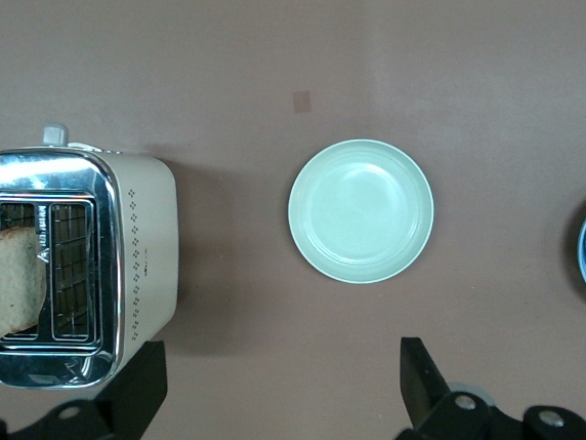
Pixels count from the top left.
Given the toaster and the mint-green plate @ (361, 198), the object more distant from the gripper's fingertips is the mint-green plate.
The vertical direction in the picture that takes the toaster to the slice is down.
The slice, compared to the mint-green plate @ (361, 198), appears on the left side in the image.
